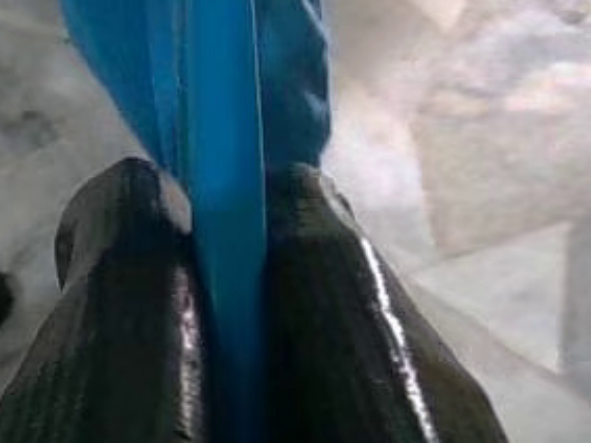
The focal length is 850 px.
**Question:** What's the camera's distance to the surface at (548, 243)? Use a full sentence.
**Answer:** The image puts the surface at (548, 243) at a depth of 36.1 inches.

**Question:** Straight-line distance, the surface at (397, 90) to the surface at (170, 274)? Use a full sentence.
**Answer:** The estimated distance from the surface at (170, 274) to the surface at (397, 90) is 35.9 inches.

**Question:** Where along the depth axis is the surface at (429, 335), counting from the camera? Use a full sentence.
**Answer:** Looking through the camera, the surface at (429, 335) is about 2.7 inches away.

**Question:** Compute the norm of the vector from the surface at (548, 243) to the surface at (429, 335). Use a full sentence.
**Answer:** The segment joining the surface at (548, 243) and the surface at (429, 335) has a length of 34.7 inches.

